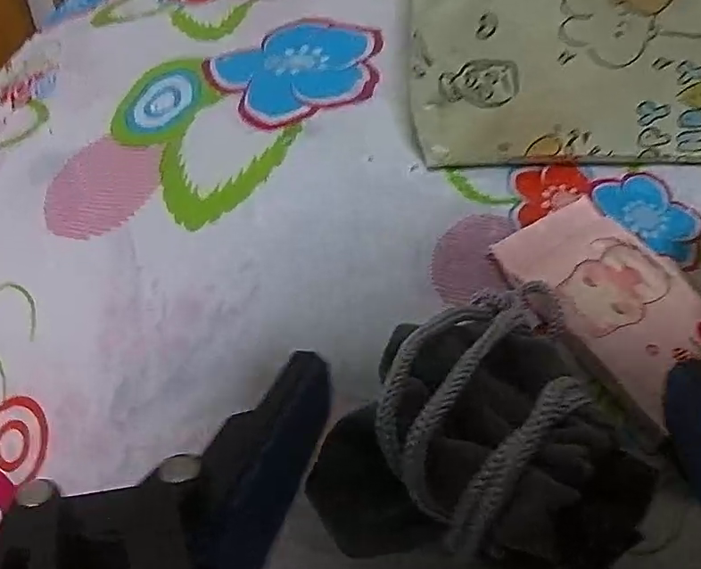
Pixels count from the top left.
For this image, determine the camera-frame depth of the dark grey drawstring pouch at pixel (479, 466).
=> about 9.3 cm
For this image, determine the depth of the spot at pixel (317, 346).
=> about 15.2 cm
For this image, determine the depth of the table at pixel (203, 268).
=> about 17.3 cm
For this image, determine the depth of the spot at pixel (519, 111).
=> about 15.7 cm
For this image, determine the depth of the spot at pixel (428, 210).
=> about 17.6 cm
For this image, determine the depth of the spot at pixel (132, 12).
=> about 30.4 cm
